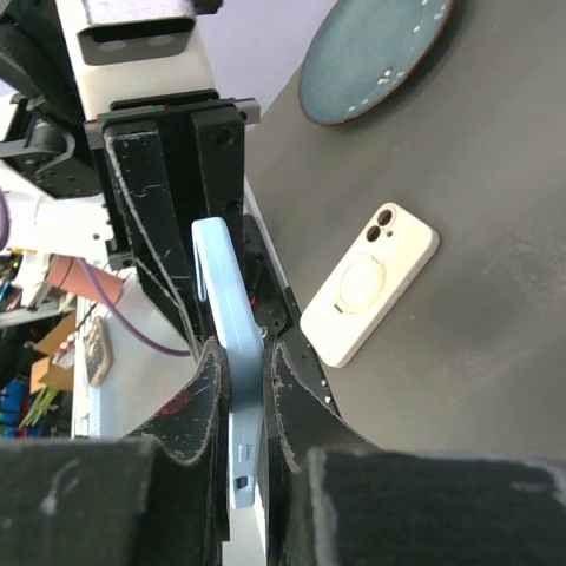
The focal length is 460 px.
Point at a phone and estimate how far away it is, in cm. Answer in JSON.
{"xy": [396, 244], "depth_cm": 40.0}
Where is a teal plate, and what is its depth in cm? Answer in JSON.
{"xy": [370, 44], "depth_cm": 52.0}
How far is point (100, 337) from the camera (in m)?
0.88
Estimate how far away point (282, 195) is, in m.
0.58
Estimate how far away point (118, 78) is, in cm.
19.1
